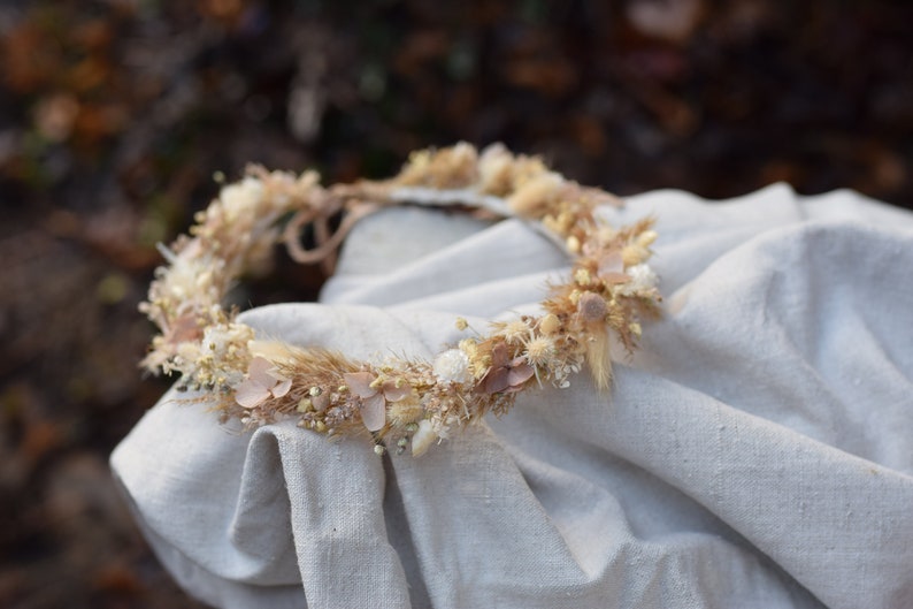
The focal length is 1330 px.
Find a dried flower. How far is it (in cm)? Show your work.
Pixel: (375, 396)
Opposite edges: (348, 372), (385, 406)
Size in pixels = sqrt((385 - 348)^2 + (406 - 372)^2) = 50 px
True size: about 2.0 cm
Distance from the camera = focal length * true size / size in pixels = 1330 * 2.0 / 50 = 53.2 cm
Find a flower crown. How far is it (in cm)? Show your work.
Pixel: (393, 383)
Opposite edges: (140, 310), (656, 278)
Size in pixels = sqrt((656 - 140)^2 + (310 - 278)^2) = 517 px
True size: about 21.5 cm
Distance from the camera = focal length * true size / size in pixels = 1330 * 21.5 / 517 = 55.3 cm
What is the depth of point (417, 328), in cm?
56.8
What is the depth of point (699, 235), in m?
0.635
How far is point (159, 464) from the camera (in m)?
0.565
